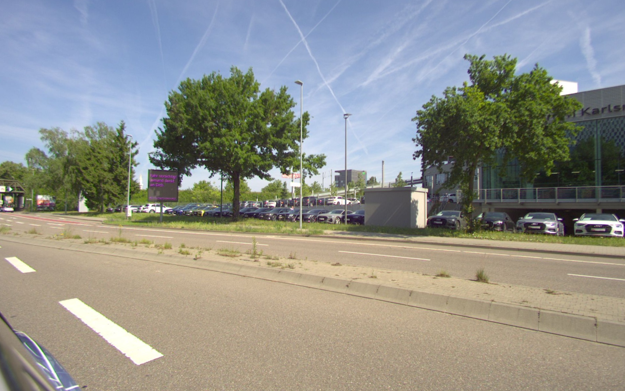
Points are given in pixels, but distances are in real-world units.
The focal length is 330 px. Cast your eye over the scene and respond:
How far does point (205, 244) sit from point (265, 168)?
1535cm

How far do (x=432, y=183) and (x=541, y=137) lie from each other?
64654 mm

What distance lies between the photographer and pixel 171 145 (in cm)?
2649

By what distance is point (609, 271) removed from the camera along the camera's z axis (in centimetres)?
789

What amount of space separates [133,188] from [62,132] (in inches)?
1695

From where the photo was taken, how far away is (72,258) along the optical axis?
8804 mm

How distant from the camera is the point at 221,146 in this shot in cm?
2453

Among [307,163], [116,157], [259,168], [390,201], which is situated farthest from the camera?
[116,157]

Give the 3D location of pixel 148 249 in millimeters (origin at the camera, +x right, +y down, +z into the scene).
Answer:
(-4617, 1485, 9239)

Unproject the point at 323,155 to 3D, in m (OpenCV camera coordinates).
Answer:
(1.01, -3.69, 31.09)

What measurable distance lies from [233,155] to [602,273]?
23338 mm

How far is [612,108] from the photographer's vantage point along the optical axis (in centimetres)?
2755

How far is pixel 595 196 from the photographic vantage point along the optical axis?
28.3 m

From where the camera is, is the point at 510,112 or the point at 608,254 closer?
the point at 608,254

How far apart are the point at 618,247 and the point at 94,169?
61413 millimetres

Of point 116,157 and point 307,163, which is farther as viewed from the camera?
point 116,157

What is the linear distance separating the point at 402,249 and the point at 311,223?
577 inches

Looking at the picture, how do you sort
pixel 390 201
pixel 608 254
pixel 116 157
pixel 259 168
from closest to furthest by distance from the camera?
1. pixel 608 254
2. pixel 390 201
3. pixel 259 168
4. pixel 116 157

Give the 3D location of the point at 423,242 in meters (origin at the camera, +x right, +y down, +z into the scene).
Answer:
(4.96, 2.02, 14.84)

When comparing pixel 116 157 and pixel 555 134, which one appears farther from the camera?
pixel 116 157

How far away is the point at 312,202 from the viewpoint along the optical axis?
49.4m

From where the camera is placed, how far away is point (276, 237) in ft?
59.8

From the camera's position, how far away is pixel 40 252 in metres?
10.1
